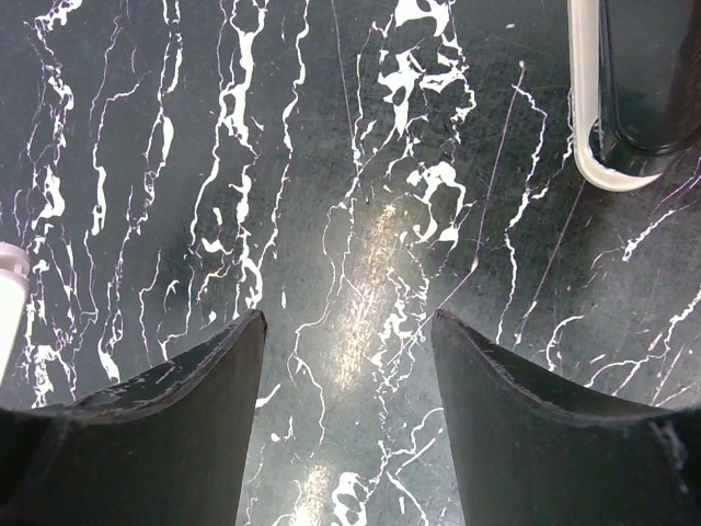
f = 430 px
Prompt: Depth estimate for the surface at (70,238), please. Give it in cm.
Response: ~33.5 centimeters.

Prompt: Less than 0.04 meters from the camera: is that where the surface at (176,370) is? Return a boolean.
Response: False

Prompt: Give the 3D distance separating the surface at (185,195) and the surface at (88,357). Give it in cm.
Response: ~17.7 centimeters.

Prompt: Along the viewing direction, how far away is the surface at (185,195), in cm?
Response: ~28.1 centimeters.

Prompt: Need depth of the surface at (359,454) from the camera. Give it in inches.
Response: ~10.2 inches.

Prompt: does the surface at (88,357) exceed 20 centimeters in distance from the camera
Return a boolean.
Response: True

